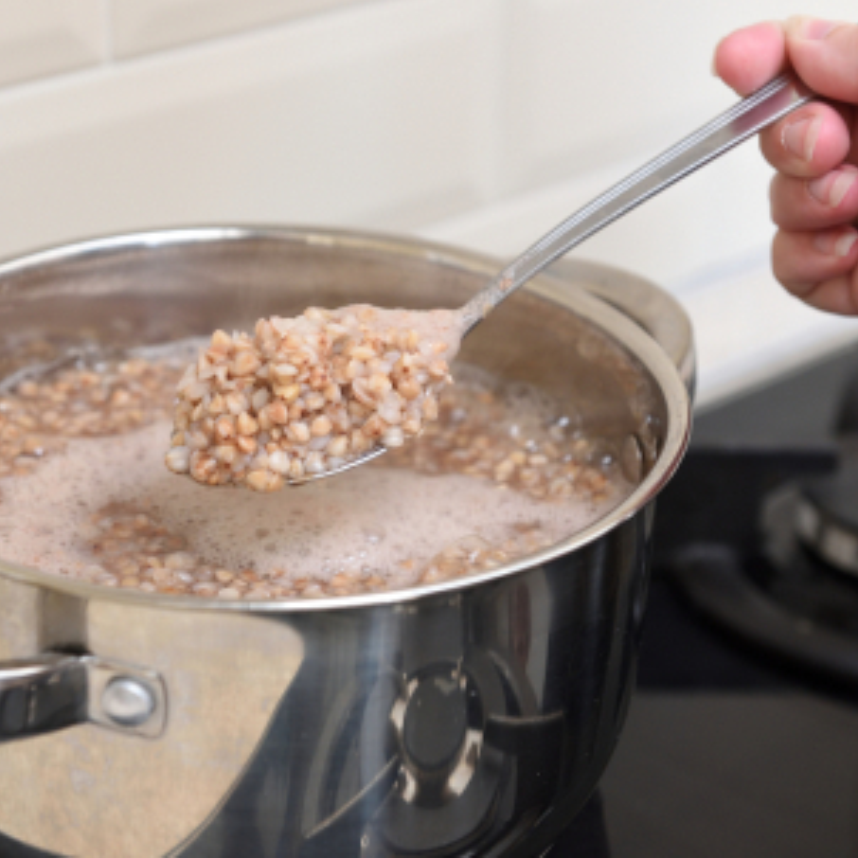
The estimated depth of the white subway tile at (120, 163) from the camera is 61.5 cm.
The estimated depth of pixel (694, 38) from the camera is 75.5 cm.
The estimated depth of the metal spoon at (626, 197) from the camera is 55.0 cm.
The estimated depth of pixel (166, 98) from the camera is 61.6 cm.
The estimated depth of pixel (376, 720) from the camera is 44.8 cm.
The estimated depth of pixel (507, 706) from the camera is 46.2 cm.
